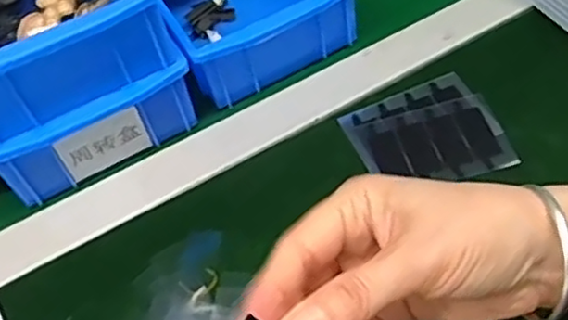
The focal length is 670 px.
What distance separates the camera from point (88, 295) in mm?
418

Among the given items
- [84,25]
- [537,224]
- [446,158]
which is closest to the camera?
[537,224]

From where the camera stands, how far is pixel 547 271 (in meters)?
0.261

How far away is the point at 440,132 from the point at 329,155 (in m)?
0.077

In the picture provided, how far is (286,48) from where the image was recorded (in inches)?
18.90

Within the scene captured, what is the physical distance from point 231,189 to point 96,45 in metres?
0.123

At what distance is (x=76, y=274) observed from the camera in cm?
42.6

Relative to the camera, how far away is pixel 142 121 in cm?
45.8

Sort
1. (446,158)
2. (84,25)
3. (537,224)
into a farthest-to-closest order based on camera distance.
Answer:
1. (446,158)
2. (84,25)
3. (537,224)

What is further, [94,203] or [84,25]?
[94,203]

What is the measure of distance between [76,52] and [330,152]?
0.553 ft

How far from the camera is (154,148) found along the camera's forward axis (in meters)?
0.480

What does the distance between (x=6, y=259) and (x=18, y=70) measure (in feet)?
0.411

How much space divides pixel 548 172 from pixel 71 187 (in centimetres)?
31.2

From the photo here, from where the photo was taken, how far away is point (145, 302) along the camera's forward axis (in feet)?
1.342

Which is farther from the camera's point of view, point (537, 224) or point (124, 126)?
point (124, 126)

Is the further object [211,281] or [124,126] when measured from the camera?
[124,126]

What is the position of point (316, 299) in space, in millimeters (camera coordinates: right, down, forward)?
(12, 48, 244)

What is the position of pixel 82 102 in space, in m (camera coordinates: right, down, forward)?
(-0.119, -0.036, 0.424)

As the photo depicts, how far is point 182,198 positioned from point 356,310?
0.747 feet

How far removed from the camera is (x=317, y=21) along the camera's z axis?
47.8 cm

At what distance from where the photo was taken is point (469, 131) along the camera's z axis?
447 mm

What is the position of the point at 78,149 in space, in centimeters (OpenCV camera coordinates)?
(-12.8, -0.8, 45.2)
